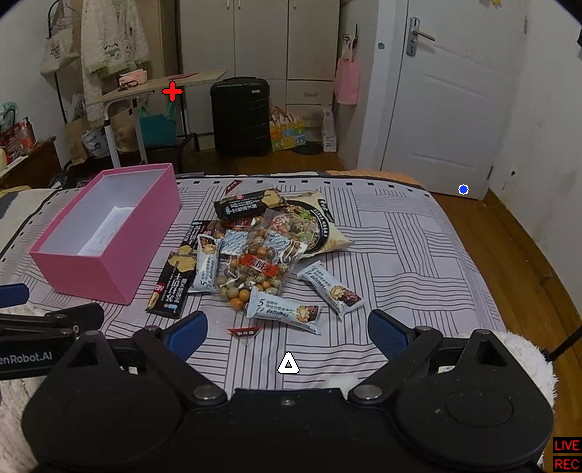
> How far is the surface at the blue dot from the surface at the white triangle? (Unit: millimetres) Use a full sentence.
The straight-line distance between the surface at the blue dot and the surface at the white triangle is 1732mm.
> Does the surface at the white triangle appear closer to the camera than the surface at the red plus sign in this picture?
Yes
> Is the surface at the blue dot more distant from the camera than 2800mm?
No
